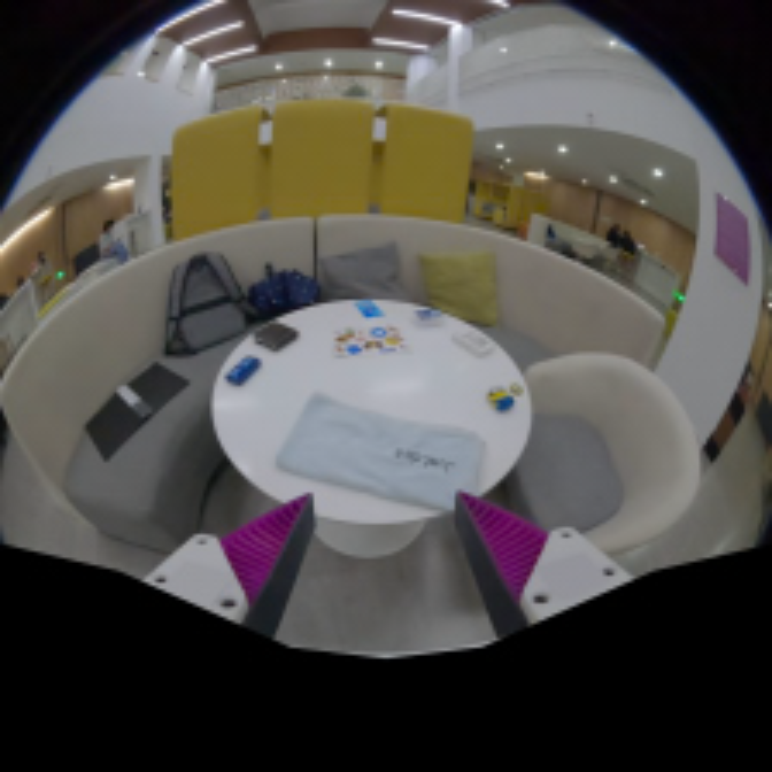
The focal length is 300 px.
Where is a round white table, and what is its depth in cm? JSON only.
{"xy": [270, 391], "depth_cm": 68.4}
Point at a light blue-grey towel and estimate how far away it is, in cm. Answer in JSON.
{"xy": [377, 442], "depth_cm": 58.1}
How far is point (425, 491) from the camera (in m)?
0.505
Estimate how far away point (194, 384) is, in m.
1.011
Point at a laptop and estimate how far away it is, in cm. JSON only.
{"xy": [139, 411], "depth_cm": 83.9}
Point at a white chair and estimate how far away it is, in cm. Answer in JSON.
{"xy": [625, 432], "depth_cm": 79.7}
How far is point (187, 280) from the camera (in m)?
1.118
